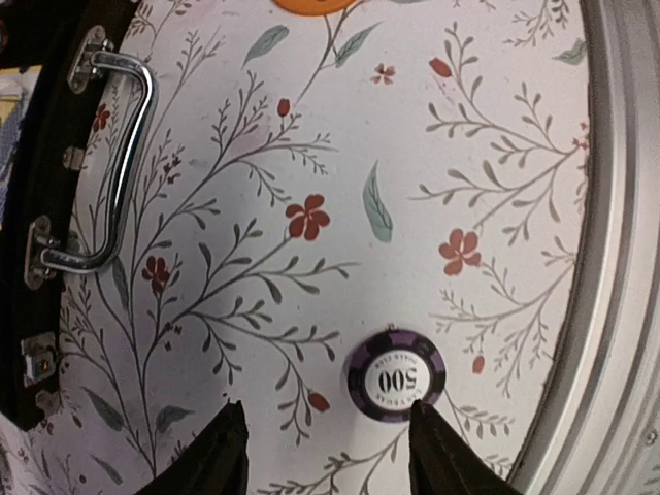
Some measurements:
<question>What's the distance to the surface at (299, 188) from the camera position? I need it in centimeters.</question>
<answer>14.0</answer>
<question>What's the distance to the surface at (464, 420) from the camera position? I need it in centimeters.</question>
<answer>13.5</answer>
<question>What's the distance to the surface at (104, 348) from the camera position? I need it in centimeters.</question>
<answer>14.9</answer>
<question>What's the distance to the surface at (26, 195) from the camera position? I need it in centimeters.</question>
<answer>11.8</answer>
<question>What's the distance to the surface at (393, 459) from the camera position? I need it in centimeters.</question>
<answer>13.8</answer>
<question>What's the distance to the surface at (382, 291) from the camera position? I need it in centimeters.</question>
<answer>13.8</answer>
